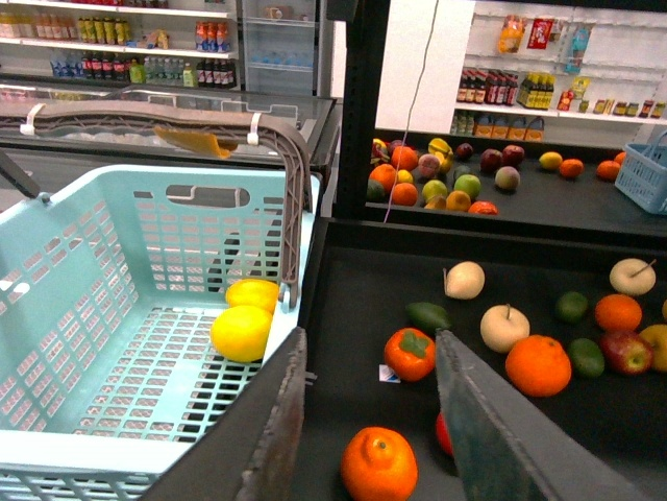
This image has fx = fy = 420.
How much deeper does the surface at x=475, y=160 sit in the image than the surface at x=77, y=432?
123.2cm
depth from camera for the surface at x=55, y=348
41.5cm
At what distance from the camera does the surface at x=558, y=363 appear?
64.1cm
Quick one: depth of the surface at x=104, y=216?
49.7cm
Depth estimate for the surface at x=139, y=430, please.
41.6cm
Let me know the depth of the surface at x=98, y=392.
45.1cm
